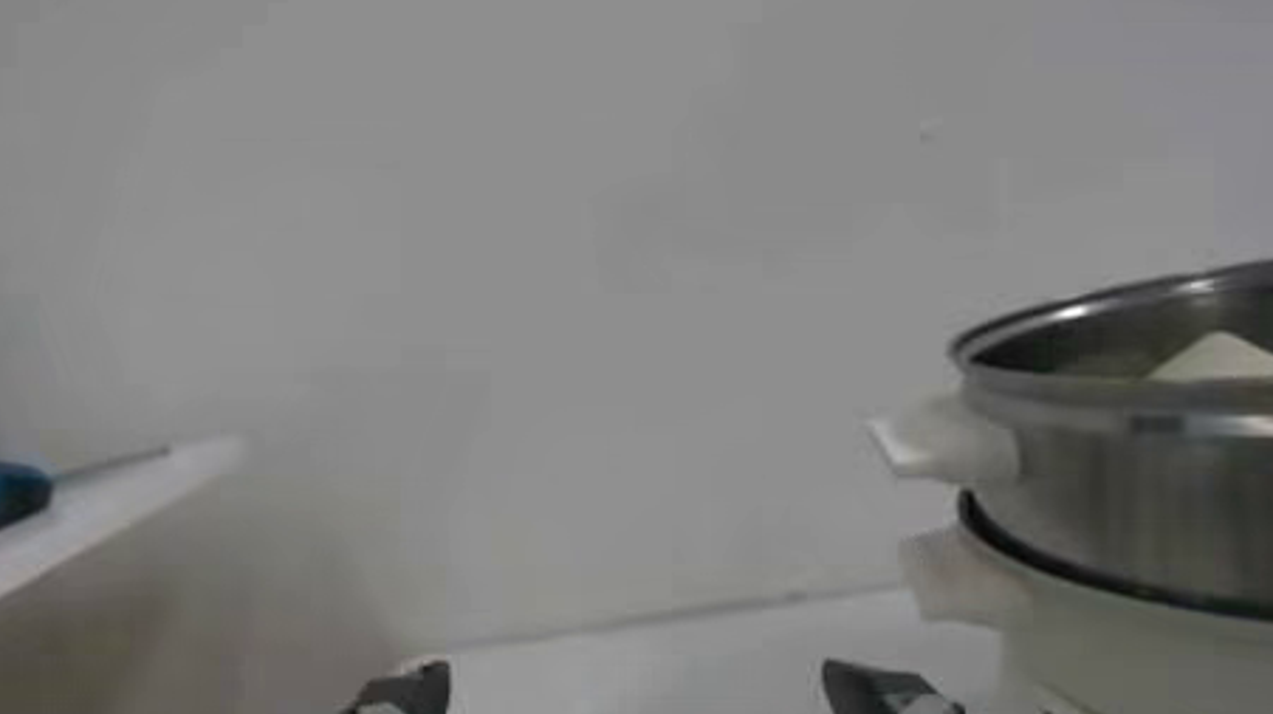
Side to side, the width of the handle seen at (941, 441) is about 48 millimeters.
